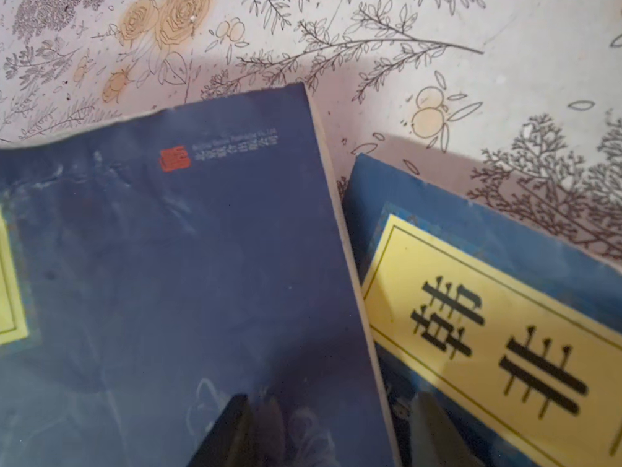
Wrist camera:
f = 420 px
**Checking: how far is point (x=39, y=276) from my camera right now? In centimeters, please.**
approx. 9.6 cm

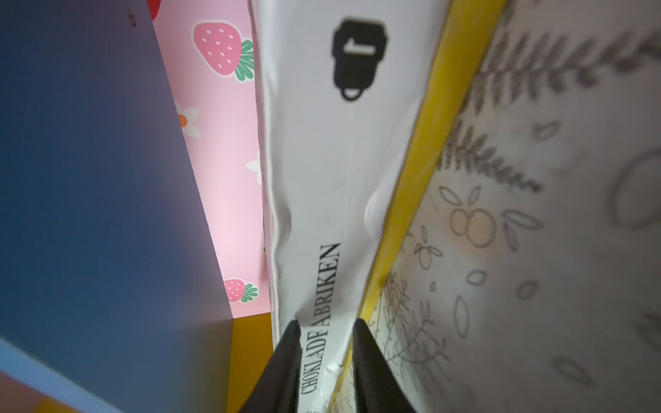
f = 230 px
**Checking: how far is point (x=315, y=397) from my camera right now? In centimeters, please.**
approx. 14.2 cm

